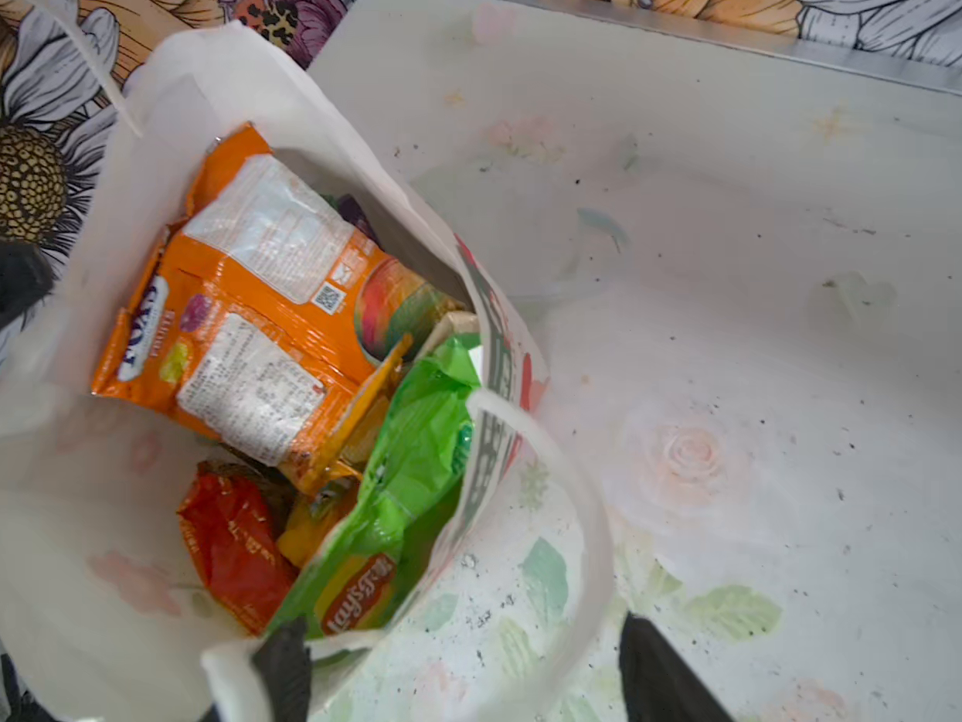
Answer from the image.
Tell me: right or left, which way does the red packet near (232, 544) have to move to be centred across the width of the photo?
right

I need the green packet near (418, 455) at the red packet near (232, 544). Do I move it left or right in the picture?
left

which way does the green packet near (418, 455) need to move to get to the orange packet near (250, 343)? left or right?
left

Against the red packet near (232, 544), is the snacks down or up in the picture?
up

